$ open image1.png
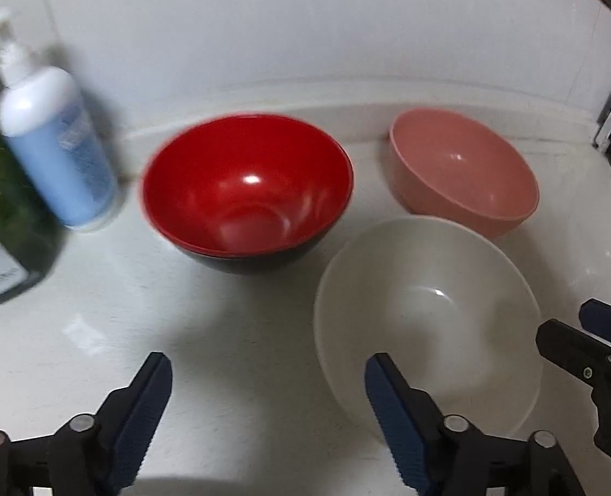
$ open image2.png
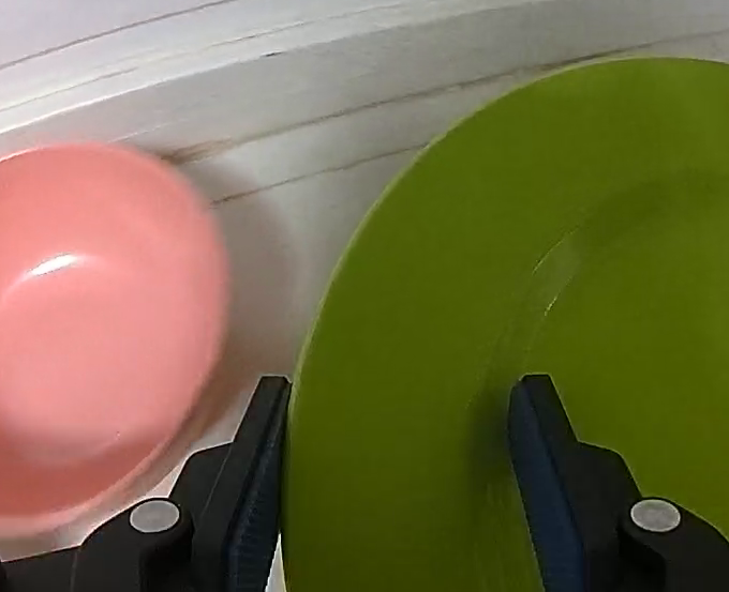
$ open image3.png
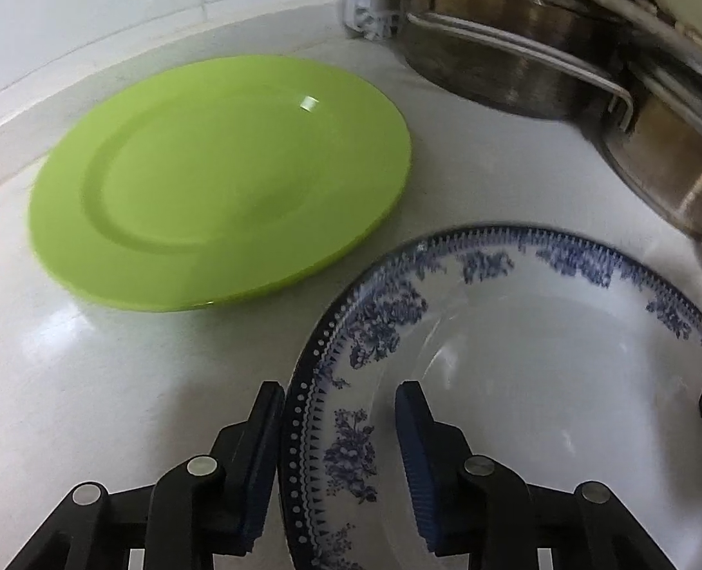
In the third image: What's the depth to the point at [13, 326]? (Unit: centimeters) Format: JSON {"value_cm": 13.2}
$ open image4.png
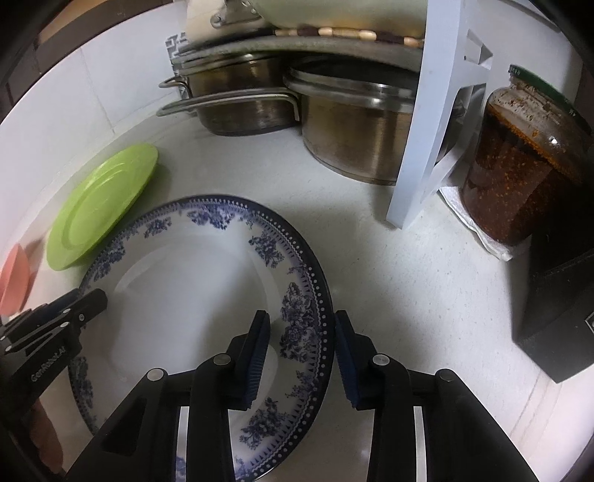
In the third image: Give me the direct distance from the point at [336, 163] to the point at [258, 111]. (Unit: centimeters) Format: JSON {"value_cm": 7.4}
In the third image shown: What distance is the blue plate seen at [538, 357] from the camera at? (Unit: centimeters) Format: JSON {"value_cm": 14.1}
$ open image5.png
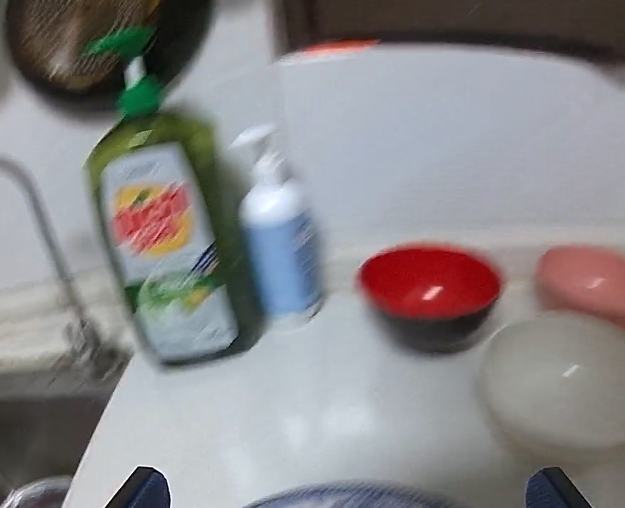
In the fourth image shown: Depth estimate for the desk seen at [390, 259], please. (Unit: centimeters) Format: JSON {"value_cm": 13.9}
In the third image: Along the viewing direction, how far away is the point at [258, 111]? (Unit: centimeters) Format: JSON {"value_cm": 22.0}
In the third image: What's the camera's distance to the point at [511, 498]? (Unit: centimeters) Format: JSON {"value_cm": 6.6}
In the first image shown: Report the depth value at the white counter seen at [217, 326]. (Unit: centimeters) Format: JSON {"value_cm": 17.9}
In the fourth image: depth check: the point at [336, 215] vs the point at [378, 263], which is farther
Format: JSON {"value": "point at [336, 215]"}
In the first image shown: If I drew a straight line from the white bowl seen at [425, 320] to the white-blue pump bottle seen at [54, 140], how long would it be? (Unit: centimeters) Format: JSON {"value_cm": 24.4}
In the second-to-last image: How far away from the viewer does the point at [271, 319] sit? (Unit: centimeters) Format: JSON {"value_cm": 11.7}
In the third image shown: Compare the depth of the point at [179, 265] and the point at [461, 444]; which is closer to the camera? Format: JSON {"value": "point at [461, 444]"}
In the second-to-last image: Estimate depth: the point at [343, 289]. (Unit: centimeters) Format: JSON {"value_cm": 13.1}
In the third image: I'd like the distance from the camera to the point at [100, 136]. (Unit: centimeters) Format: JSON {"value_cm": 19.0}
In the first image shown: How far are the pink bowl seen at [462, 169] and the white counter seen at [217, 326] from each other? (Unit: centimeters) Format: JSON {"value_cm": 22.6}
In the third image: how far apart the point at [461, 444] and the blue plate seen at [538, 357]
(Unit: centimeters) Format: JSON {"value_cm": 7.1}
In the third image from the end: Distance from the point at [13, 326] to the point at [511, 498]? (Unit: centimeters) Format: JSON {"value_cm": 20.0}
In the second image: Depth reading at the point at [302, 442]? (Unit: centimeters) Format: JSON {"value_cm": 10.0}
